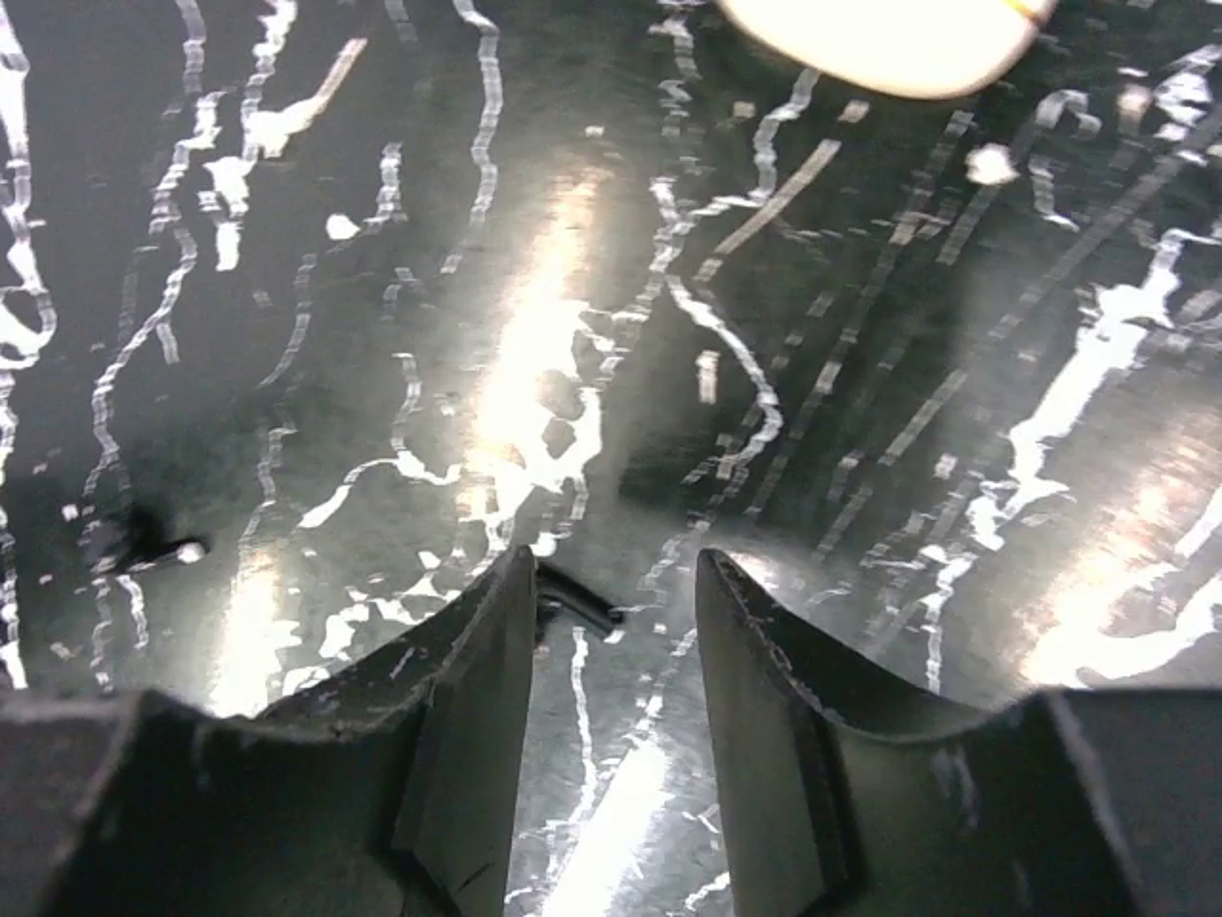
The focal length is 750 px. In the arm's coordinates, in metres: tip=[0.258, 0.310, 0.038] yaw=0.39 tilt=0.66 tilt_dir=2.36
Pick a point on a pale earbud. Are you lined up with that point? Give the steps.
Pale earbud: pixel (888, 35)
Where the gripper would land, going straight down: (644, 520)
Offset right in the image ≈ 0.046 m
Offset up in the image ≈ 0.093 m
Image right, in the arm's axes = (cos(yaw), sin(yaw)) = (cos(0.39), sin(0.39)) = (0.925, 0.380)
Image up, in the arm's axes = (-sin(yaw), cos(yaw)) = (-0.380, 0.925)
Move = offset right × image right + offset up × image up = 0.046 × (0.925, 0.380) + 0.093 × (-0.380, 0.925) = (0.007, 0.104) m
New position = tip + move = (0.258, 0.310) + (0.007, 0.104) = (0.265, 0.414) m
Distance to move = √(0.007² + 0.104²) = 0.104 m
Lined up (within 0.02 m)? 0.104 ≥ 0.02, so no
